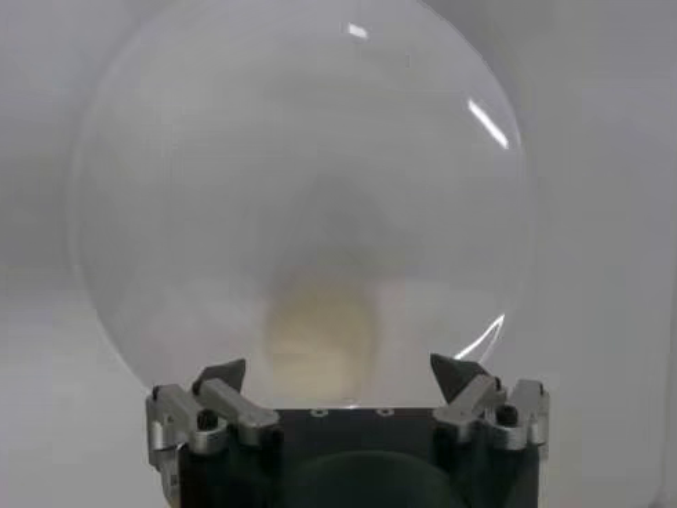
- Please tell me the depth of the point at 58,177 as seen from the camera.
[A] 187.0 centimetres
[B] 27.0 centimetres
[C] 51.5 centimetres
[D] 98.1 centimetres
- [B] 27.0 centimetres
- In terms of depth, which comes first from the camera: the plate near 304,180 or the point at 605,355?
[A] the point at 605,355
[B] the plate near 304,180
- [B] the plate near 304,180
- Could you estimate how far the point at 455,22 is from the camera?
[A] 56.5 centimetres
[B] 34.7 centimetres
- [B] 34.7 centimetres
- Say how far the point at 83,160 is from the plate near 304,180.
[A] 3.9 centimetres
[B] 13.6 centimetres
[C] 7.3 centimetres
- [B] 13.6 centimetres
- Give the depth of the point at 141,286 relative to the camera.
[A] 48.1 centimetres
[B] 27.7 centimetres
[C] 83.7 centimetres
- [B] 27.7 centimetres
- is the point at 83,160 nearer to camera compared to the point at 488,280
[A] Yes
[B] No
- [A] Yes
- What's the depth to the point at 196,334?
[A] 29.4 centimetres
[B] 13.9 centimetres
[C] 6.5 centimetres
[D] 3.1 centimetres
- [A] 29.4 centimetres
